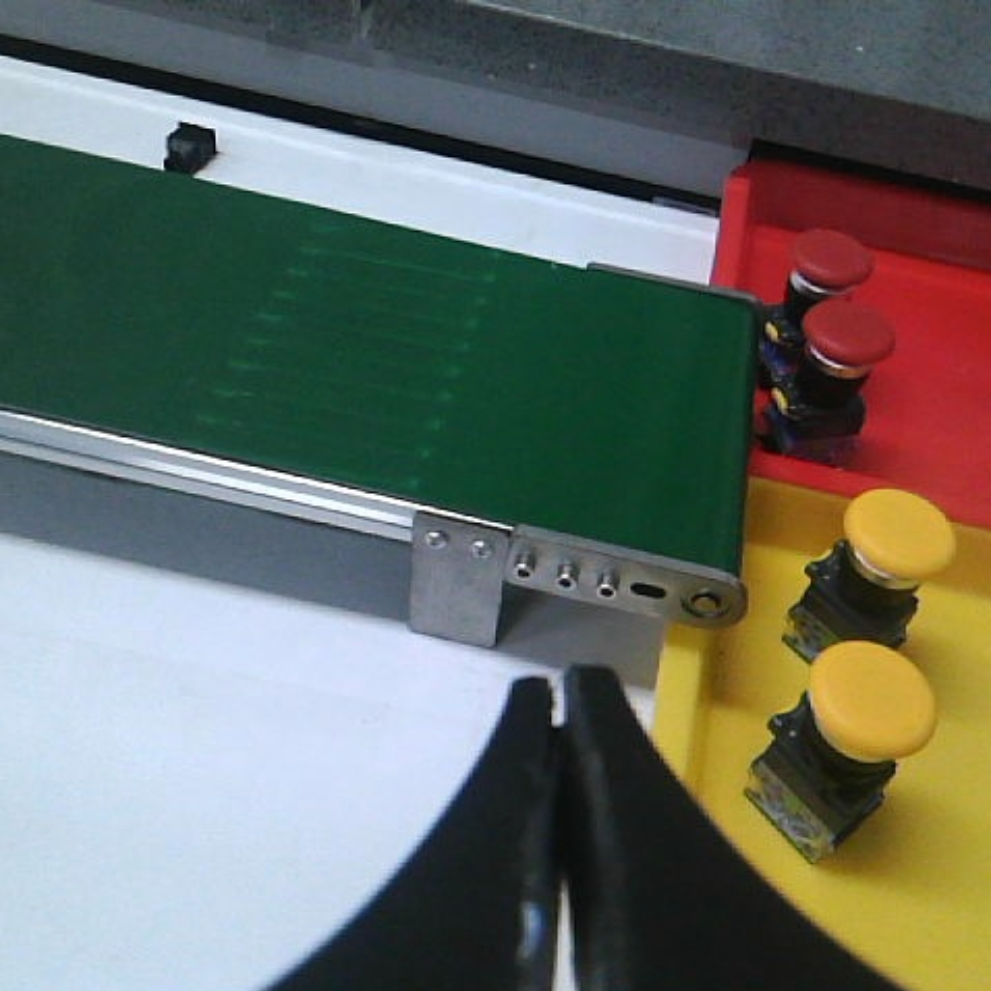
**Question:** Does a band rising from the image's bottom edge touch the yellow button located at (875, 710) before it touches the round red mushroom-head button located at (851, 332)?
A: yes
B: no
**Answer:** A

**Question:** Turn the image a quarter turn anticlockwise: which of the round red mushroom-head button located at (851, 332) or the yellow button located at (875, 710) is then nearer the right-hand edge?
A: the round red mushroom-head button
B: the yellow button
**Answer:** B

